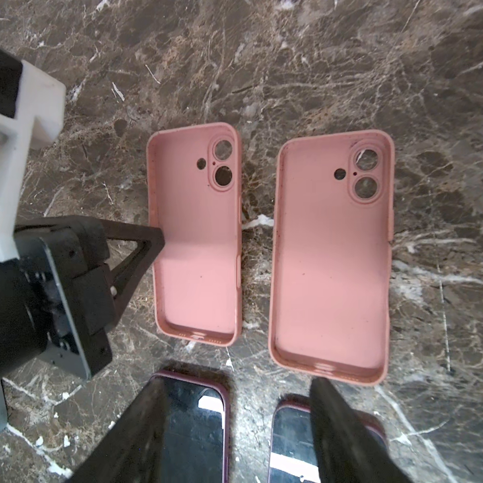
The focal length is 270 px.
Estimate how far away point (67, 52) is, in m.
0.30
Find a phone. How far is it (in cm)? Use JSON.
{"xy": [194, 458], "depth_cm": 20.6}
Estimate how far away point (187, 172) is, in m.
0.23
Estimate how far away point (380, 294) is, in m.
0.17
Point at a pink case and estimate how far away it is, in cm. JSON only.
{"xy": [333, 230], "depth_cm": 18.4}
